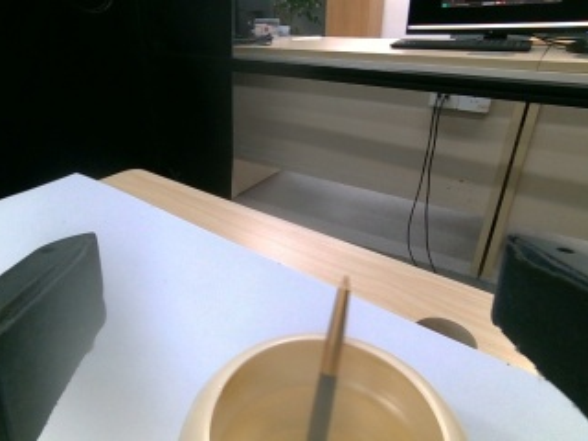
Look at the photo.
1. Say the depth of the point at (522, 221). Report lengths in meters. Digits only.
1.32
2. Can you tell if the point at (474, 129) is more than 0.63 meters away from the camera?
yes
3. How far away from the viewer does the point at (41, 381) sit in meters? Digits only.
0.06
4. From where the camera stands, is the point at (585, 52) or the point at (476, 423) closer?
point at (476, 423)
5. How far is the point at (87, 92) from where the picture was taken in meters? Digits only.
1.35
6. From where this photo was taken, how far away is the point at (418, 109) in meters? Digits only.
1.32
